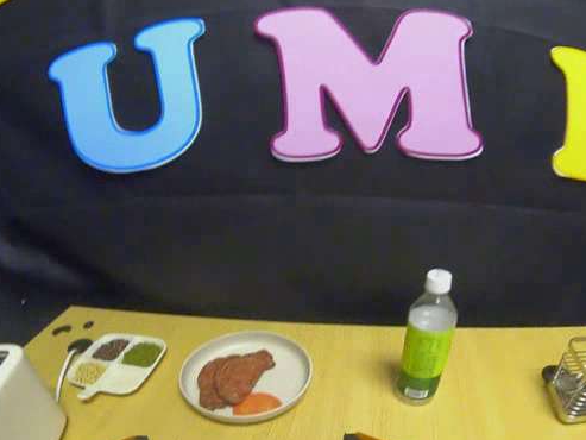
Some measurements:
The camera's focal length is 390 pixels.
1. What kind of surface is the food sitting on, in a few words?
A light wooden tabletop
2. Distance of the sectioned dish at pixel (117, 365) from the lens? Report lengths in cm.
56.1
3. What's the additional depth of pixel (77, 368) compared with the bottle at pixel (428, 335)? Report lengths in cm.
12.1
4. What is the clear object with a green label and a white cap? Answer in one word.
Bottle
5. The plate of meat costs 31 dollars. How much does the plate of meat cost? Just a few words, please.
31 dollars
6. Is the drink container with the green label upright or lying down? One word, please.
Upright
